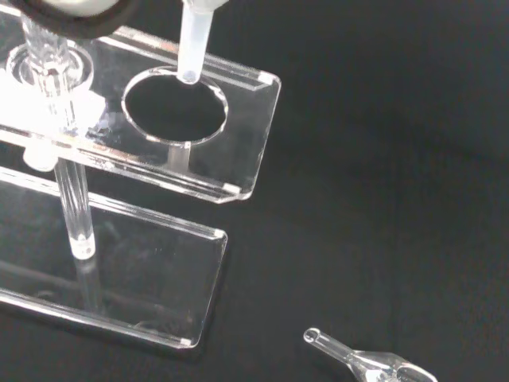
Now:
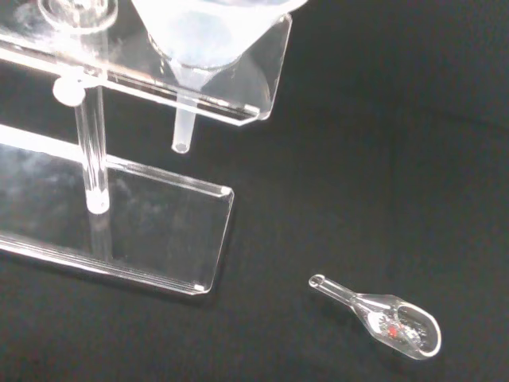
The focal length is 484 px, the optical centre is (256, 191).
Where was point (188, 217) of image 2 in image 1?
[179, 262]
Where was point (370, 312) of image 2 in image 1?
[367, 370]
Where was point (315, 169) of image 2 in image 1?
[314, 207]
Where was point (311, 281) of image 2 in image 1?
[306, 335]
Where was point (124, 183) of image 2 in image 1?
[112, 225]
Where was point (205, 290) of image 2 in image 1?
[192, 344]
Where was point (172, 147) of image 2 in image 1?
hidden
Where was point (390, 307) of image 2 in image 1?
[390, 367]
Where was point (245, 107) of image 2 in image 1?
[224, 186]
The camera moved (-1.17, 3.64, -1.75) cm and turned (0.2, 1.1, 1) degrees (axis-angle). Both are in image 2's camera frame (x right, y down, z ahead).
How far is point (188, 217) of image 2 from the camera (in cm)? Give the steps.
In image 1: (179, 262)
Lens distortion: small
With the camera's turn undone = (179, 262) rotated by (-0.2, -1.1, -1) degrees = (171, 265)
Disparity in y = 265 − 217 = 48 px
Pixels from centre = 265 − 191 = 74 px
Depth = (focal length × move down − pixels from centre × move ahead) / disparity = (484 × 3.64 − 74 × (-1.75)) / 48 = (1761.76 − (-129.5)) / 48 = 1891.26 / 48 = 39.4 cm
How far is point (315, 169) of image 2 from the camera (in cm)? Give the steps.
In image 1: (314, 207)
Lens distortion: small
With the camera's turn undone = (314, 207) rotated by (-0.2, -1.1, -1) degrees = (305, 208)
Disparity in y = 208 − 169 = 39 px
Pixels from centre = 208 − 191 = 17 px
Depth = (focal length × move down − pixels from centre × move ahead) / disparity = (484 × 3.64 − 17 × (-1.75)) / 39 = (1761.76 − (-29.75)) / 39 = 1791.51 / 39 = 45.9 cm
